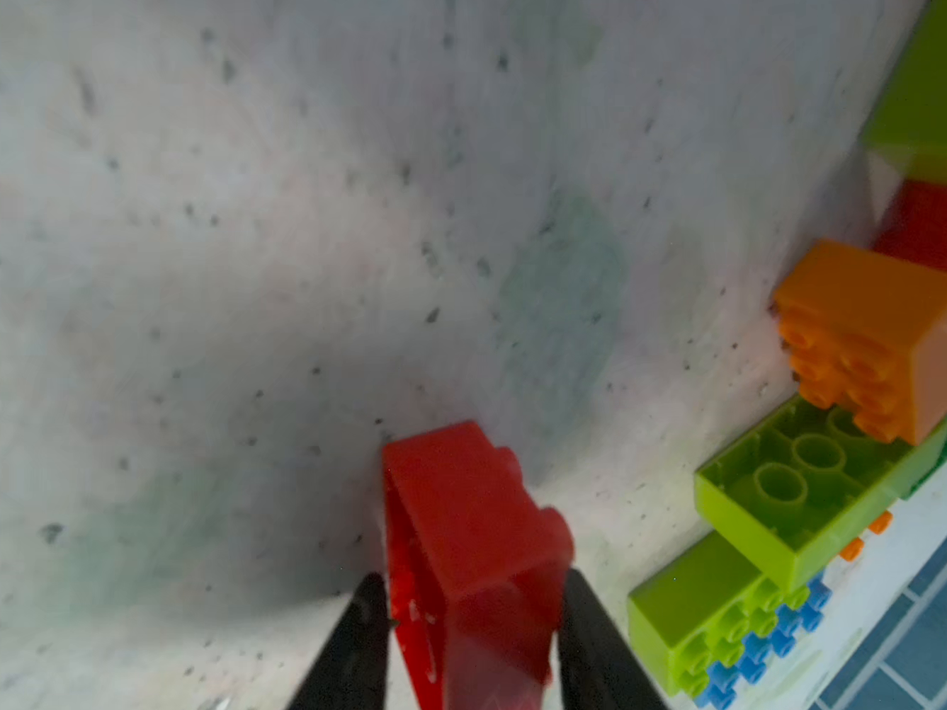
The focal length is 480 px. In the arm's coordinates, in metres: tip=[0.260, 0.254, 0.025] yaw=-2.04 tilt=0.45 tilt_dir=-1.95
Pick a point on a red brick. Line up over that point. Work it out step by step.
Red brick: pixel (474, 526)
Going straight down, the gripper lands at: (464, 590)
Error right in the image: about -0.004 m
Error up in the image: about 0.027 m
Image right, in the arm's axes = (cos(yaw), sin(yaw)) = (cos(-2.04), sin(-2.04)) = (-0.452, -0.892)
Image up, in the arm's axes = (-sin(yaw), cos(yaw)) = (0.892, -0.452)
Move = error right * image right + error up * image up = -0.004 * (-0.452, -0.892) + 0.027 * (0.892, -0.452) = (0.026, -0.009) m
Goal = tip + move = (0.260, 0.254) + (0.026, -0.009) = (0.286, 0.245) m
Distance to move = sqrt(0.026^2 + (-0.009)^2) = 0.028 m
Lined up before moving (within 0.02 m)? 0.028 >= 0.02, so no
